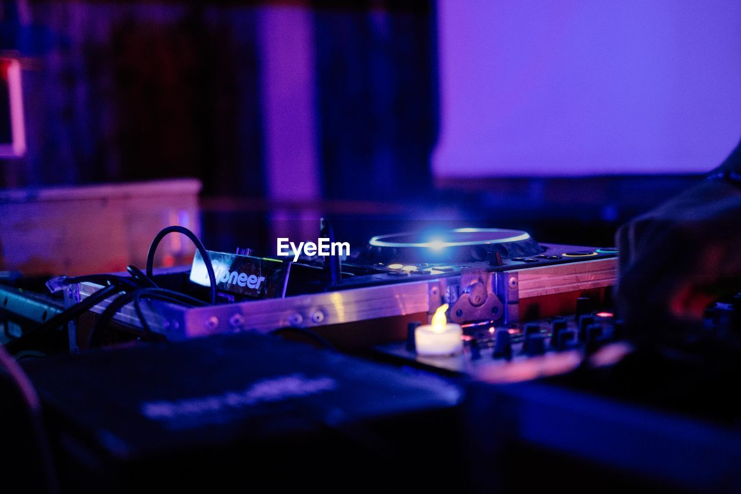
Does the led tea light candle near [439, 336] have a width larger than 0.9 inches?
Yep

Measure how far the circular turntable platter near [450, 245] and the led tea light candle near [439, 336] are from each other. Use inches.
8.2

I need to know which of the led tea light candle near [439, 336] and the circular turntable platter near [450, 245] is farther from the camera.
circular turntable platter

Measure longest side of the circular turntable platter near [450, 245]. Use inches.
7.2

